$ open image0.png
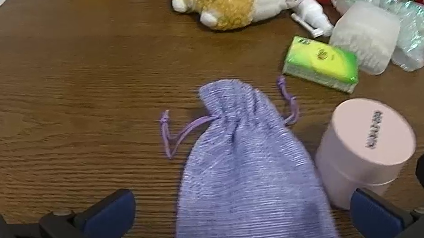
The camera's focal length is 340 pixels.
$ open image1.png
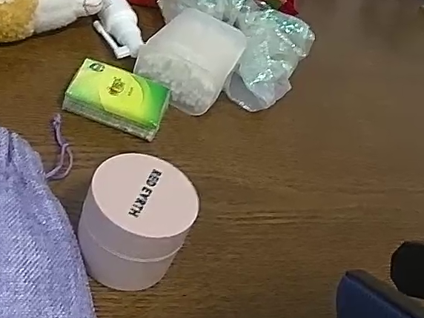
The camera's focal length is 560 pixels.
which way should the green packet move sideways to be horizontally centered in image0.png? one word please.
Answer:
Left
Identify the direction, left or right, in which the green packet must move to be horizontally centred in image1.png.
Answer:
Right
